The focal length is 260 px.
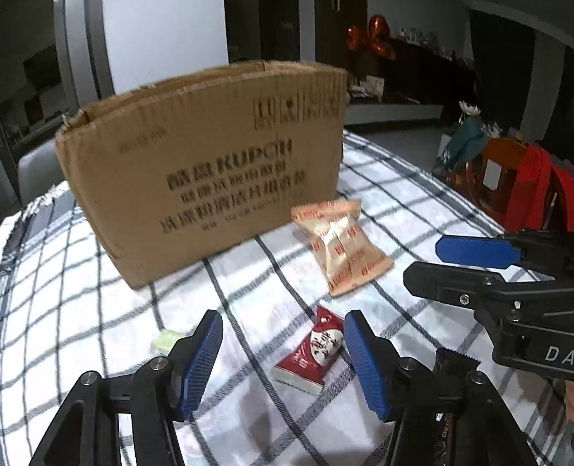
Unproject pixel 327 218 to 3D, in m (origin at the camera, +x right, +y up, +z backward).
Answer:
(0.033, 0.012, -0.208)

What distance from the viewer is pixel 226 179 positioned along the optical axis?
0.185m

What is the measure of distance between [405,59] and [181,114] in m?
3.135

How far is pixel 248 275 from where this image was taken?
211 mm

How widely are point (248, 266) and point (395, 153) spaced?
2.237m

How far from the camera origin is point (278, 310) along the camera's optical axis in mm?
185

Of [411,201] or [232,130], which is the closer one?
[232,130]

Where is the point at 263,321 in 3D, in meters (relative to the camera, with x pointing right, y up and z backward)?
(-0.017, -0.065, -0.178)

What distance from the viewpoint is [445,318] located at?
0.170 m

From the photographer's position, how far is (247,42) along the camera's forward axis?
8.734 ft

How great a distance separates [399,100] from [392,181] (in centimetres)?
274.1

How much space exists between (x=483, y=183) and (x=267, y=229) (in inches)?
20.23

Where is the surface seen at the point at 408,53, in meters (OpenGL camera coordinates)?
(1.383, 2.079, -2.136)

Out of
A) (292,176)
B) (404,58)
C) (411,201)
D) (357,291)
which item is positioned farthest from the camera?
(404,58)

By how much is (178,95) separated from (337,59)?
2554 millimetres

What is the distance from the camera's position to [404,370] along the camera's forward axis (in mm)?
69

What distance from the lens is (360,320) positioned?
0.102 m

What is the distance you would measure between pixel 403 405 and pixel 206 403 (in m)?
0.128

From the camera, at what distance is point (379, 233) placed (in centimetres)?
24.7

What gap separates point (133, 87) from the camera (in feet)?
2.949

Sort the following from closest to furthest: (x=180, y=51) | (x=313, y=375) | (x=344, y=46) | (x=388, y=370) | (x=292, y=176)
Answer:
(x=388, y=370) < (x=313, y=375) < (x=292, y=176) < (x=180, y=51) < (x=344, y=46)

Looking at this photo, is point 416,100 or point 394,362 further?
point 416,100

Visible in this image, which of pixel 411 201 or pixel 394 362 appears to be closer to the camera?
pixel 394 362
